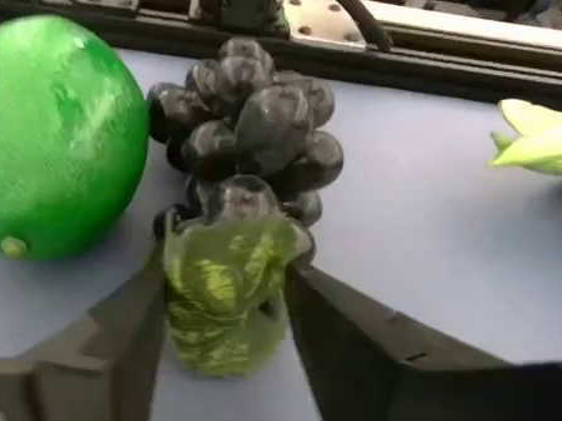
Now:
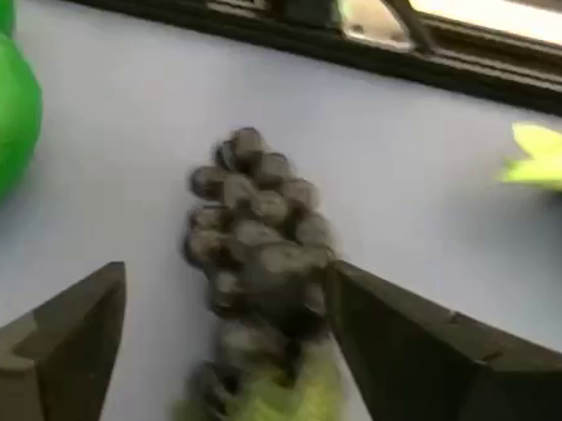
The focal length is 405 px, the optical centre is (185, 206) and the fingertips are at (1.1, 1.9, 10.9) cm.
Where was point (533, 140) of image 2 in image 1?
[524, 116]
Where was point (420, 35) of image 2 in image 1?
[375, 32]
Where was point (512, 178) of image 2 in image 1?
[503, 158]
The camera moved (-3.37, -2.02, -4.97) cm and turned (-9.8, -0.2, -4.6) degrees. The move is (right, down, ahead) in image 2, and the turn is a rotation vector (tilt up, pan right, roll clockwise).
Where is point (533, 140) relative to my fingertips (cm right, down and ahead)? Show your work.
Match in image 1: (524, 116)
Lens distortion: small
Without the rotation = (524, 116) rotated by (9.8, 0.2, 4.6) degrees = (552, 69)
Disparity in y = 69 - 140 = -71 px
Pixels from centre = 69 - 206 = -137 px
Depth = (focal length * move down - pixels from centre * move ahead) / disparity = (405 * (-2.02) - (-137) * (-4.97)) / (-71) = (-818.1 - 680.89) / (-71) = -1498.99 / (-71) = 21.1 cm
Right of the camera: about 18.4 cm
Down from the camera: about -3.5 cm
Offset = (right, down, depth) - fingertips = (18.4, -3.5, 21.1) - (1.1, 1.9, 10.9) = (17.3, -5.4, 10.2) cm
Between the fingers? no
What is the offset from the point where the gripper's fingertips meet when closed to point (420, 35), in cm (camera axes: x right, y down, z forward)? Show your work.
Match in image 1: (375, 32)
Lens distortion: small
Without the rotation = (375, 32) rotated by (9.8, 0.2, 4.6) degrees = (412, -40)
Disparity in y = -40 - 35 = -75 px
Pixels from centre = -40 - 206 = -246 px
Depth = (focal length * move down - pixels from centre * move ahead) / disparity = (405 * (-2.02) - (-246) * (-4.97)) / (-75) = (-818.1 - 1222.62) / (-75) = -2040.72 / (-75) = 27.2 cm
Right of the camera: about 16.0 cm
Down from the camera: about -11.6 cm
Offset = (right, down, depth) - fingertips = (16.0, -11.6, 27.2) - (1.1, 1.9, 10.9) = (14.9, -13.5, 16.3) cm
Between the fingers? no
